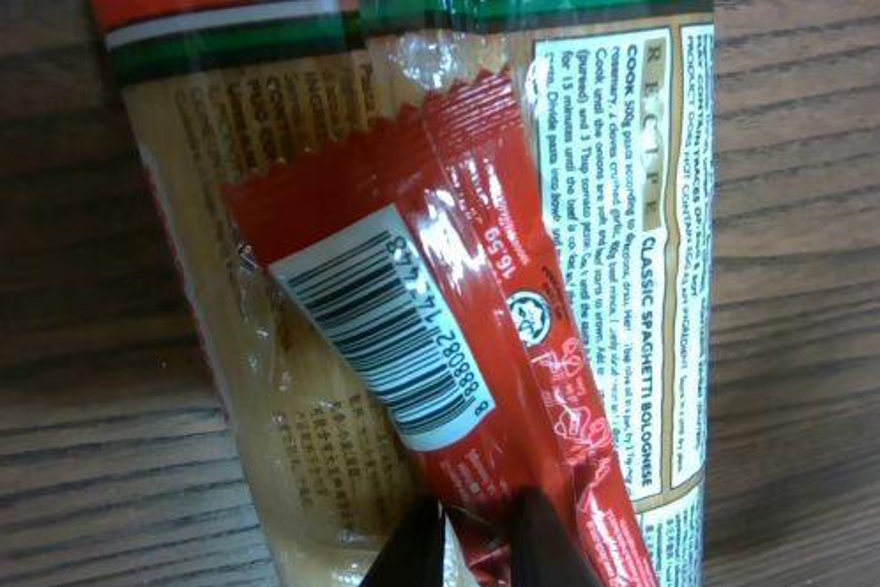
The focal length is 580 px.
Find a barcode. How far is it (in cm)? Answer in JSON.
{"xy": [357, 282], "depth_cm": 6.8}
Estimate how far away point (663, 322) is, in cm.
8.7
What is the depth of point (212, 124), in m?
0.07
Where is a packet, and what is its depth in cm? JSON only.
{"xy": [393, 230], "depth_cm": 6.6}
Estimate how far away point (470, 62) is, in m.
0.07
